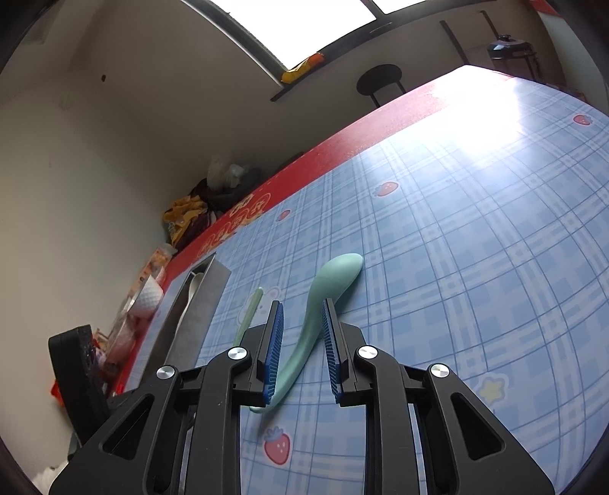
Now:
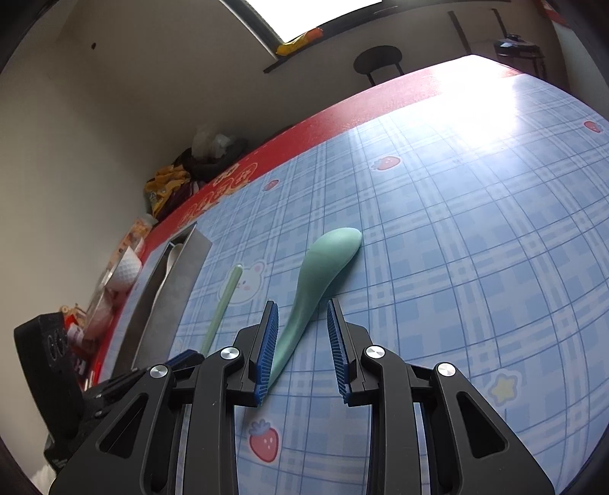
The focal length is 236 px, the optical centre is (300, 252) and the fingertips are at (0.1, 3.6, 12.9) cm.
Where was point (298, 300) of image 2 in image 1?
[307, 320]
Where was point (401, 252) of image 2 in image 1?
[398, 272]
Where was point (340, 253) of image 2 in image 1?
[343, 277]
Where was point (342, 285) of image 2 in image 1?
[345, 306]
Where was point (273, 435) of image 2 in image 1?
[285, 440]
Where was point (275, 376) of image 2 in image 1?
[287, 387]
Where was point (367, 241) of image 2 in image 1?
[368, 264]
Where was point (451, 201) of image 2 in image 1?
[443, 220]
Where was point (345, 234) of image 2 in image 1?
[348, 259]
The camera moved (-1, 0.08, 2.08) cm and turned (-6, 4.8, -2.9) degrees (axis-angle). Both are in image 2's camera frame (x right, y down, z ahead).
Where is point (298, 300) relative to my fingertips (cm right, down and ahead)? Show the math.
Match in image 1: (307, 320)
Lens distortion: small
Corrected for the turn = (307, 320) rotated by (6, -4.8, 2.9) degrees = (285, 294)
Disparity in x = 285 − 298 = -13 px
Pixels from centre = 285 − 300 = -15 px
Depth = (focal length × move right − pixels from centre × move ahead) ÷ disparity = (236 × (-1) − (-15) × 2.08) ÷ (-13) = (-236 − (-31.2)) ÷ (-13) = -204.8 ÷ (-13) = 15.8 cm
Right of the camera = (x − centre x) × depth ÷ focal length = (298 − 300) × 15.8 ÷ 236 = -0.1 cm
Down from the camera = (y − centre y) × depth ÷ focal length = (300 − 252) × 15.8 ÷ 236 = 3.2 cm
From the fingertips = (right, down, depth) − fingertips = (-0.1, 3.2, 15.8) − (0.1, 3.6, 12.9) = (-0.2, -0.4, 2.9) cm
Between the fingers? no
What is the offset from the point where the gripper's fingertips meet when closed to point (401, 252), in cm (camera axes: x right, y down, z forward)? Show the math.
Match in image 1: (398, 272)
Lens distortion: small
Corrected for the turn = (398, 272) rotated by (6, -4.8, 2.9) degrees = (375, 251)
Disparity in x = 375 − 401 = -26 px
Pixels from centre = 375 − 300 = 75 px
Depth = (focal length × move right − pixels from centre × move ahead) ÷ disparity = (236 × (-1) − 75 × 2.08) ÷ (-26) = (-236 − 156) ÷ (-26) = -392 ÷ (-26) = 15.1 cm
Right of the camera ≈ 6.9 cm
Down from the camera ≈ 0.0 cm
From the fingertips = (right, down, depth) − fingertips = (6.9, 0.0, 15.1) − (0.1, 3.6, 12.9) = (6.8, -3.6, 2.2) cm
Between the fingers? no
